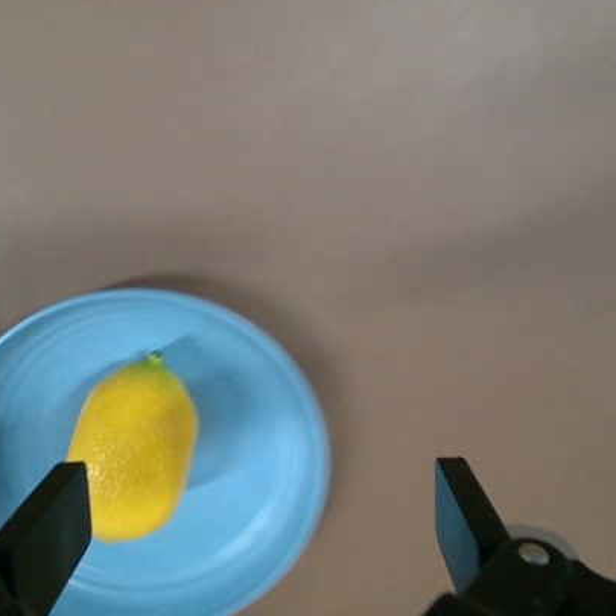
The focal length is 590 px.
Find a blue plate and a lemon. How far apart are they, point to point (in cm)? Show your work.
Blue plate: at (241, 528), depth ≈ 32.7 cm
Lemon: at (136, 434), depth ≈ 26.2 cm
Gap across the image ≈ 8.3 cm
Depth gap = 32.7 - 26.2 = 6.5 cm
Distance = sqrt(gap across the image^2 + depth gap^2) = sqrt(8.3^2 + 6.5^2) = 10.5 cm
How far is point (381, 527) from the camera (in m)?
0.348
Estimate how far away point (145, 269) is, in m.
0.306
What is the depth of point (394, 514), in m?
0.347
